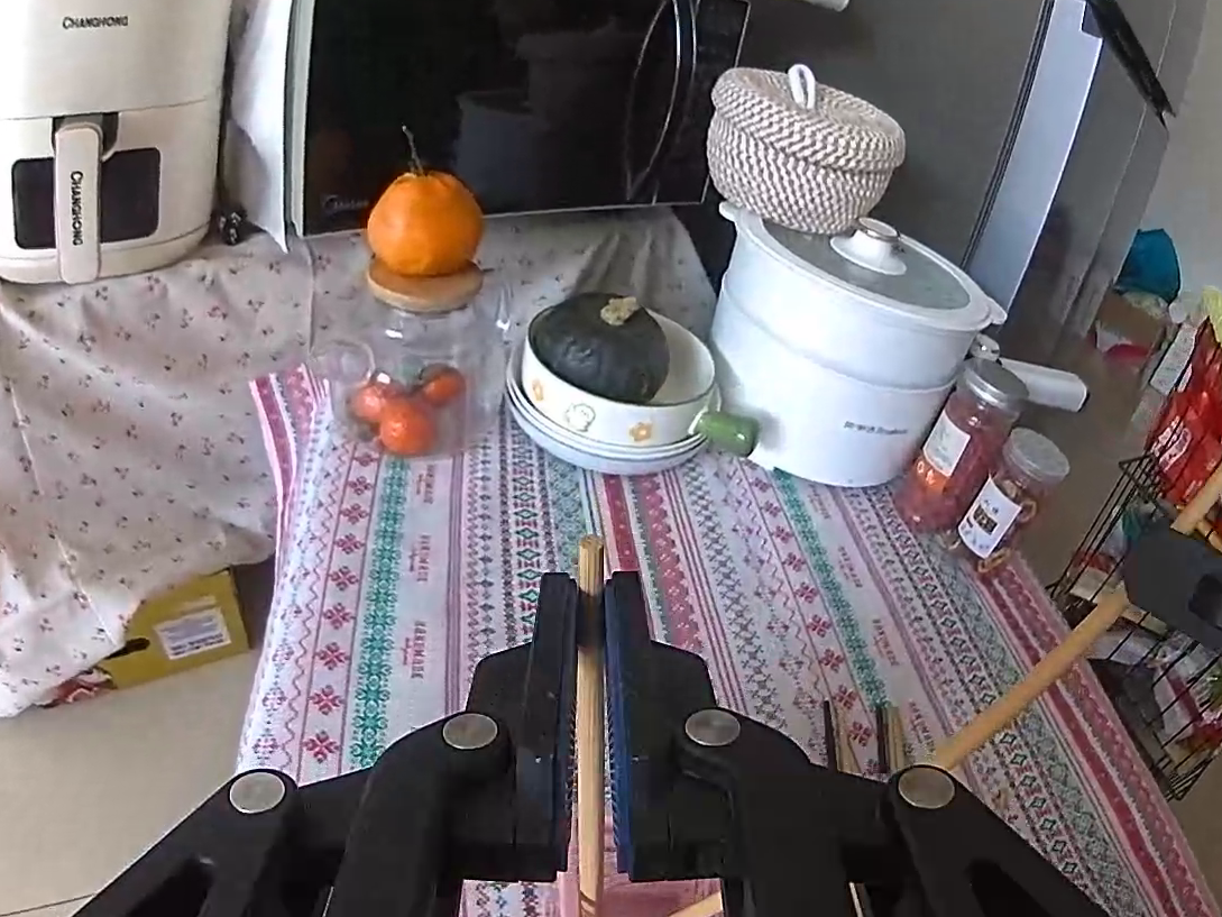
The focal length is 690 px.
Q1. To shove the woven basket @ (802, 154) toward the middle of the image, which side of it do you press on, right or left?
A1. Right.

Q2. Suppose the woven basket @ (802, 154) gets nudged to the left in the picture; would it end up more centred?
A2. Yes.

